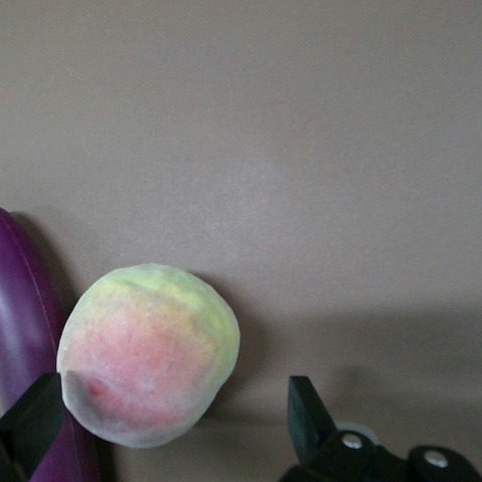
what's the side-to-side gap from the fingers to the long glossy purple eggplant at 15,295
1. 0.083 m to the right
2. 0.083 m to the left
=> 2
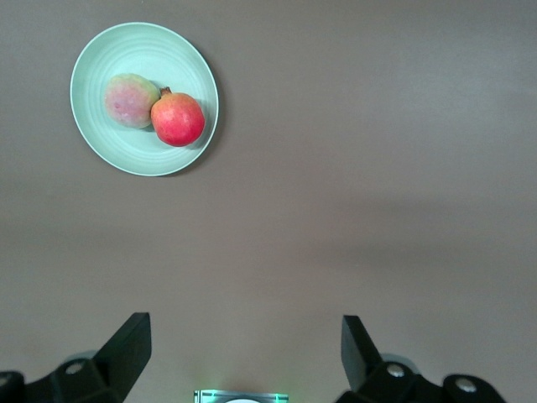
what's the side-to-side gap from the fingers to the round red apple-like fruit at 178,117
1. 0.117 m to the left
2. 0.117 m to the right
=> 1
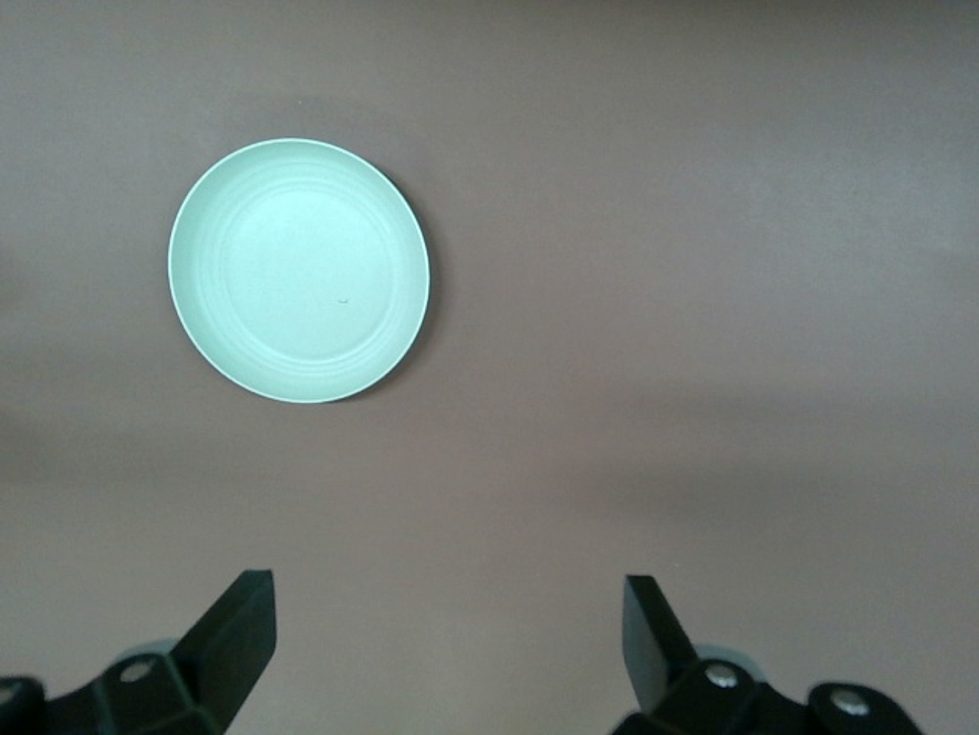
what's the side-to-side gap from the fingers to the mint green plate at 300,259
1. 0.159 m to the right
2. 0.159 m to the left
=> 2
